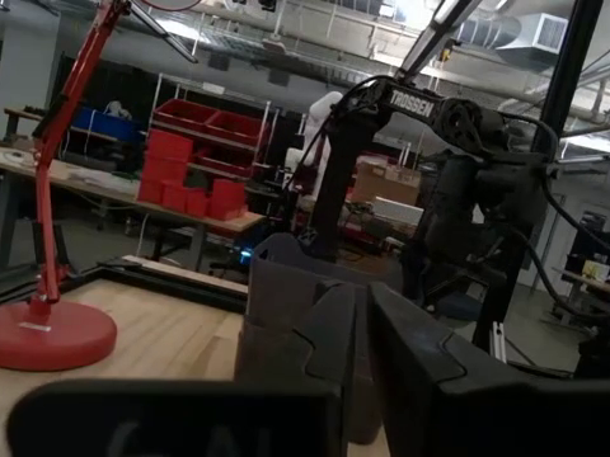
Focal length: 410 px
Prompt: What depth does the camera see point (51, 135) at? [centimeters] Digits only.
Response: 57.2

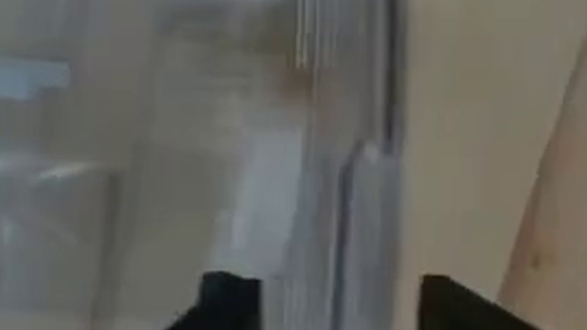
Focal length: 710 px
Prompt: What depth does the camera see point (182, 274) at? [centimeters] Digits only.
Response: 25.6

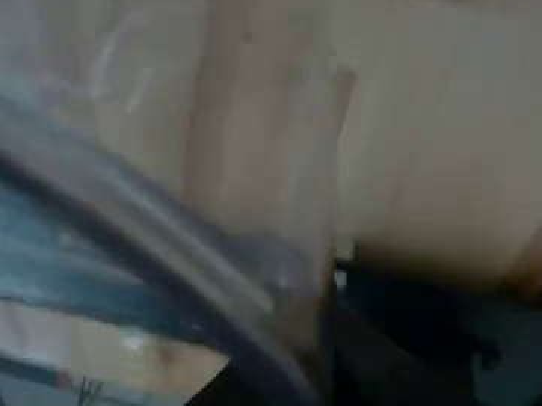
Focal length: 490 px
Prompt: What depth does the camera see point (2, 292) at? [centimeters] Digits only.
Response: 30.0

